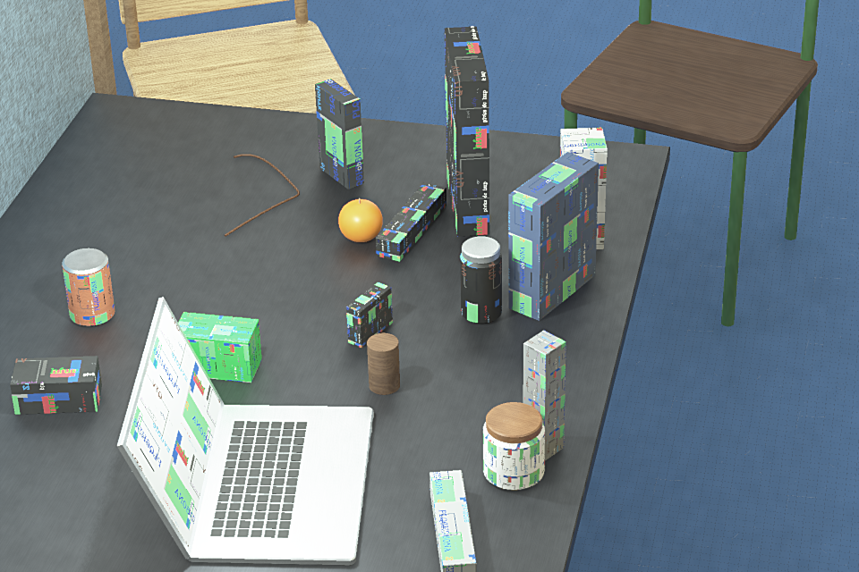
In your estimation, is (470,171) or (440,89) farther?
(440,89)

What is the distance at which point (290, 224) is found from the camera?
11.730 ft

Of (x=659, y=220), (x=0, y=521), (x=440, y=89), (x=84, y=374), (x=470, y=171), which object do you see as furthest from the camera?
(x=440, y=89)

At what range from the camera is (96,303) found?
3305mm

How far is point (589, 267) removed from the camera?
11.143 feet

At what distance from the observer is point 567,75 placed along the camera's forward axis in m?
5.311

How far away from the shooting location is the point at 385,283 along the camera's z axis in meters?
3.417

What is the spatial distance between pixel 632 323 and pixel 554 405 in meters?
1.434

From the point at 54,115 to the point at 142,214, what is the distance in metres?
0.334

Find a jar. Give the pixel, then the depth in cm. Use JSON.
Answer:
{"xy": [514, 446], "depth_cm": 291.9}

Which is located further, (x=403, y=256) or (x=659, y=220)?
(x=659, y=220)

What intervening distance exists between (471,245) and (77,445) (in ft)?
2.286

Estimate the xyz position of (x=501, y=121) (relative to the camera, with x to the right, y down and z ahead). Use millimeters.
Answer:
(180, -411, 5117)

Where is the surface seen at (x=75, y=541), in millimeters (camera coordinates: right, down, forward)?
(-502, 362, 2897)

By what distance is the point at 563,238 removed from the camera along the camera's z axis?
10.790 ft

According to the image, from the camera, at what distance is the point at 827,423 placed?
4.089 m

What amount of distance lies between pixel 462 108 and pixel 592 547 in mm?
916

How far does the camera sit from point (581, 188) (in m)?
3.281
